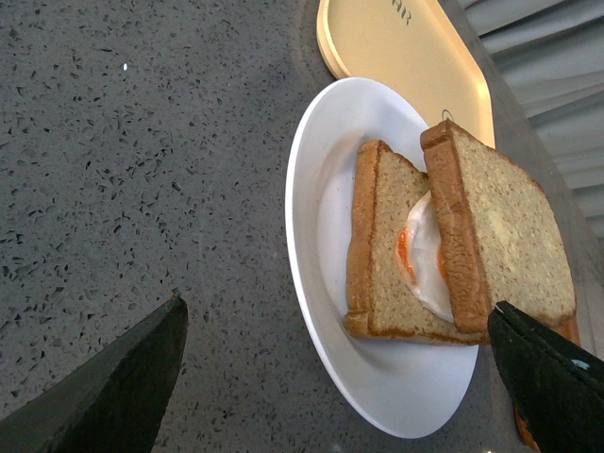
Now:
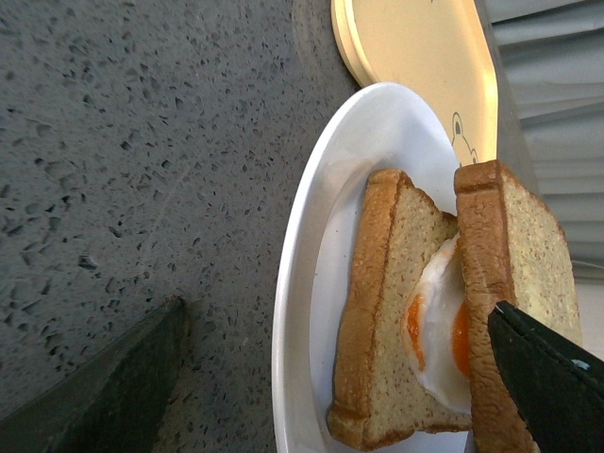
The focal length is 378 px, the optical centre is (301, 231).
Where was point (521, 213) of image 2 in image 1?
[477, 159]
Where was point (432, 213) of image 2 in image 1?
[412, 172]
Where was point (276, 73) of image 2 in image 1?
[280, 82]
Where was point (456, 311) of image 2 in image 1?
[436, 238]
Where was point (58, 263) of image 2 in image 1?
[163, 181]
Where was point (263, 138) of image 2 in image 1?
[275, 124]
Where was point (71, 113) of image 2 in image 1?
[164, 105]
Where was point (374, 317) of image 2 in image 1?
[369, 243]
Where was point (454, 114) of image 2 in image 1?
[443, 111]
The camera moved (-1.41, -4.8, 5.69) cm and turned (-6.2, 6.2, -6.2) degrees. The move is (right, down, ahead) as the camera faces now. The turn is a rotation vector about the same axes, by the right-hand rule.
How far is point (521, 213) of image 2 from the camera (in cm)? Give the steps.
In image 1: (477, 159)
Lens distortion: small
With the camera's turn undone = (477, 159) rotated by (6.2, -6.2, 6.2) degrees = (442, 137)
Disparity in x = 442 - 521 = -79 px
Pixels from centre = 442 - 301 = 141 px
Depth = (focal length × move right - pixels from centre × move ahead) / disparity = (378 × (-1.41) - 141 × 5.69) / (-79) = (-532.98 - 802.29) / (-79) = -1335.27 / (-79) = 16.9 cm
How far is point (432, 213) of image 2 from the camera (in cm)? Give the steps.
In image 1: (412, 172)
Lens distortion: small
With the camera's turn undone = (412, 172) rotated by (6.2, -6.2, 6.2) degrees = (378, 142)
Disparity in y = 142 - 213 = -71 px
Pixels from centre = 142 - 231 = -89 px
Depth = (focal length × move down - pixels from centre × move ahead) / disparity = (378 × (-4.8) - (-89) × 5.69) / (-71) = (-1814.4 - (-506.41)) / (-71) = -1307.99 / (-71) = 18.4 cm
